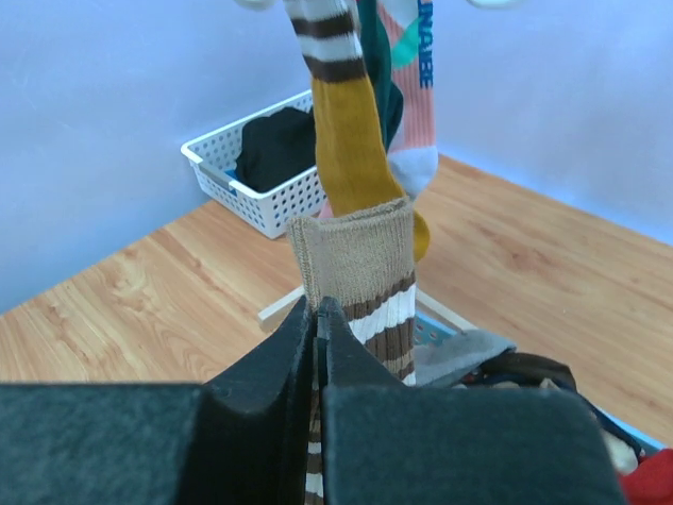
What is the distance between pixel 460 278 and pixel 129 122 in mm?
494

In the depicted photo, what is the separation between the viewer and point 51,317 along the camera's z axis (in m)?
0.563

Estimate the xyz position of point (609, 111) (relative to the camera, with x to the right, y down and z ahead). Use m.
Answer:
(0.361, -0.187, 0.597)

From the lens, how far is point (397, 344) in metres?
0.180

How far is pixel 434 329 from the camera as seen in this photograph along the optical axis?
42.7cm

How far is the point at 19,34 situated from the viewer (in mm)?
502

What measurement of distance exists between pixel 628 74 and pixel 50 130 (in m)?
0.722

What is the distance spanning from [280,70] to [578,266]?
0.551m

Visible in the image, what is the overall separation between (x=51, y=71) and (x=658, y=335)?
76.2 cm

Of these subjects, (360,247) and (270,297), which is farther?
(270,297)

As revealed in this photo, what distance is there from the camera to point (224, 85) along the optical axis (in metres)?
0.706

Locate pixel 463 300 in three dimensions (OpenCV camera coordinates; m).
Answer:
(0.153, 0.058, 0.554)

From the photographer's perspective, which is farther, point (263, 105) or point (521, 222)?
point (263, 105)

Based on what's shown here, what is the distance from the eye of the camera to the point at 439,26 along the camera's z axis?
0.707 metres

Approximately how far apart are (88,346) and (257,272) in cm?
21.4

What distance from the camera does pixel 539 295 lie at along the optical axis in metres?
0.556

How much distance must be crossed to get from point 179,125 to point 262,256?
0.794ft

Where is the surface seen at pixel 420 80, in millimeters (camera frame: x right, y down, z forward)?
(72, -147, 389)

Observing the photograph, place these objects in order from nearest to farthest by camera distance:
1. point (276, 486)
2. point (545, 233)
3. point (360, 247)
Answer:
point (276, 486)
point (360, 247)
point (545, 233)

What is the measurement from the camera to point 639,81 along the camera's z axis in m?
0.557

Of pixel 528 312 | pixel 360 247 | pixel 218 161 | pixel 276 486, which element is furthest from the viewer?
pixel 218 161

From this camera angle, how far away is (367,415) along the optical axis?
0.109 ft
